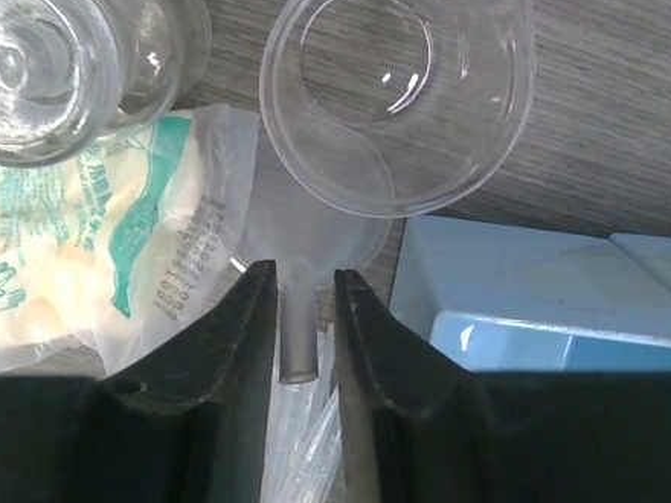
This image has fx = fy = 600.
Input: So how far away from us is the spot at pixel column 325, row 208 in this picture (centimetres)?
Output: approx. 20.6 centimetres
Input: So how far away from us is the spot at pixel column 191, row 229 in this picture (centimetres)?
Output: approx. 18.0 centimetres
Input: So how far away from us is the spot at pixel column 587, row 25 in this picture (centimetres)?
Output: approx. 18.5 centimetres
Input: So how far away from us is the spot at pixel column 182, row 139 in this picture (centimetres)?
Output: approx. 17.2 centimetres
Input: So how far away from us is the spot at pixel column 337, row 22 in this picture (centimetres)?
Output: approx. 18.1 centimetres
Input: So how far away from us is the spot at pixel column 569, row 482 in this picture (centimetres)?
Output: approx. 3.2 centimetres
